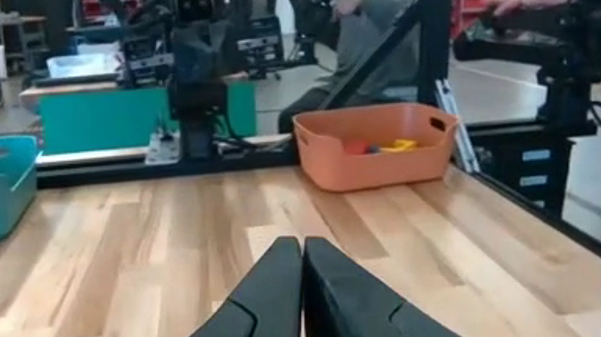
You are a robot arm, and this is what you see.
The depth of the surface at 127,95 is 161.5 cm.
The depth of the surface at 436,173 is 68.5 cm.
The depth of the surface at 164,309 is 42.2 cm.
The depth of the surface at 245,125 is 169.8 cm.
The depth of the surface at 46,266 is 49.6 cm.
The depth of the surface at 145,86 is 58.1 cm.
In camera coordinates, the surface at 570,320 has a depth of 39.8 cm.
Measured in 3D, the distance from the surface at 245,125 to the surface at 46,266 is 122.9 cm.
